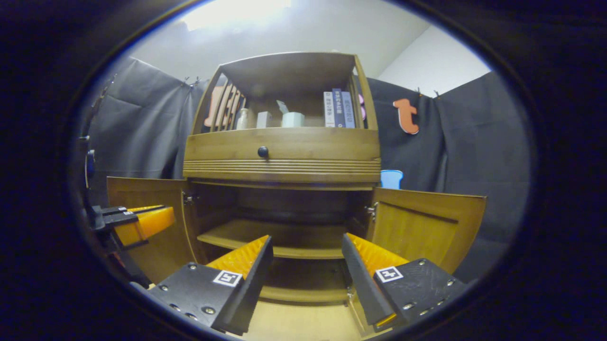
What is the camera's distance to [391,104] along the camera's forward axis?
78.9 cm

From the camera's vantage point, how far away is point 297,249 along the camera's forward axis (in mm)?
397

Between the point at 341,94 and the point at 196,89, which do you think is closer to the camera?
the point at 341,94

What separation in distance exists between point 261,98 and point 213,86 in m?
0.344

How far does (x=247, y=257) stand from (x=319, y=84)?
2.587 feet

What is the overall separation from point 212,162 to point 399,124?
95.7cm

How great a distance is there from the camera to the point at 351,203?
0.599 metres

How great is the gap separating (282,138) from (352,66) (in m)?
0.506

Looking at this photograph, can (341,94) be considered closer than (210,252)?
No

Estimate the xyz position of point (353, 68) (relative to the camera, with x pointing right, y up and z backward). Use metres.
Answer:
(0.209, 0.511, -0.481)

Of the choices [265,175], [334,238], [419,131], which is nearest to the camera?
[265,175]

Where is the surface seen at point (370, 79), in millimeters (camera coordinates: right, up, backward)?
(497, 801, -861)

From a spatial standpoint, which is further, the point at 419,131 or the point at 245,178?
the point at 419,131

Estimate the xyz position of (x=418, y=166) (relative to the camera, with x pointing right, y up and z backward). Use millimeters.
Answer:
(641, 46, -689)

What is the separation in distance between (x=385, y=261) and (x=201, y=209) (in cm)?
55.1

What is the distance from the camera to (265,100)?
0.736 metres

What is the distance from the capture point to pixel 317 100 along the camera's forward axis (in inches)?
27.85

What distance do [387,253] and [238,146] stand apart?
38.1 cm

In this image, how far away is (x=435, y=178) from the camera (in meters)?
0.646

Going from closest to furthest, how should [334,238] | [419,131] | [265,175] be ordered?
[265,175]
[334,238]
[419,131]

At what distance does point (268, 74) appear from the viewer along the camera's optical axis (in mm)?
558

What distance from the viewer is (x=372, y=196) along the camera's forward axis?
34.9 centimetres

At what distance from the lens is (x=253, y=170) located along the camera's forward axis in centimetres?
34.6
